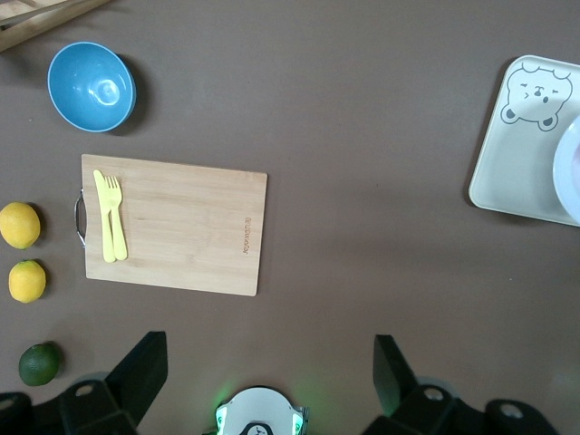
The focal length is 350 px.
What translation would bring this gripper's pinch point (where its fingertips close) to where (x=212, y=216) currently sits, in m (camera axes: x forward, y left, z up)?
(0.482, 0.137, 0.072)

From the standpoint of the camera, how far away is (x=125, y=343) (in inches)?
28.45

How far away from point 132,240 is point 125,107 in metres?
0.24

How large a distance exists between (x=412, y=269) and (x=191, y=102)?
0.51 metres

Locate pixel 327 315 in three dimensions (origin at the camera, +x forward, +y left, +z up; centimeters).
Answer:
(70.8, -7.0, -19.0)

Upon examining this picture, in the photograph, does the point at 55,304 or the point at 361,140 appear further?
the point at 55,304

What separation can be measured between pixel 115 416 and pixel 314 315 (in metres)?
0.64

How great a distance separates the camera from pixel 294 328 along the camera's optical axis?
715 millimetres

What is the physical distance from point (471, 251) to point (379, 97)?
0.34 m

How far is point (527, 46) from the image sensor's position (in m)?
0.59

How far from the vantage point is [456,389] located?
2.461 feet

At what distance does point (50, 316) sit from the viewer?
708 mm

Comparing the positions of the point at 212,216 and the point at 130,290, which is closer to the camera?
the point at 212,216

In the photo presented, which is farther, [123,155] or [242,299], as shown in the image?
[242,299]

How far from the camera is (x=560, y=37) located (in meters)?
0.58

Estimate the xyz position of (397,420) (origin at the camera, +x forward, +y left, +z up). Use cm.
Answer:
(9.2, -2.8, -5.3)

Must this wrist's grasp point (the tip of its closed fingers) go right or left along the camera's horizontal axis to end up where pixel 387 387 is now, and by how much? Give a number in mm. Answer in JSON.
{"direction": "right", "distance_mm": 45}

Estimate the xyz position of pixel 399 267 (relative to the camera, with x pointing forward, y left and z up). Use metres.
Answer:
(0.684, -0.207, -0.090)

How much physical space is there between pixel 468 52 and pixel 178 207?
570mm

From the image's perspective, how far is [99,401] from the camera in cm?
10.2

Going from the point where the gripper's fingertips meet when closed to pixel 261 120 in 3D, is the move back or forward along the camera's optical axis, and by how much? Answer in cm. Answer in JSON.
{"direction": "forward", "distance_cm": 45.1}

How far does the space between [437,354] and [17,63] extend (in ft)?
3.13

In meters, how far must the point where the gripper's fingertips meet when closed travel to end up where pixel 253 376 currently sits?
0.64

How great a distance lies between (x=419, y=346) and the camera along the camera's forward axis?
72.5 cm

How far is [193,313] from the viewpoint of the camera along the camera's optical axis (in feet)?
2.31
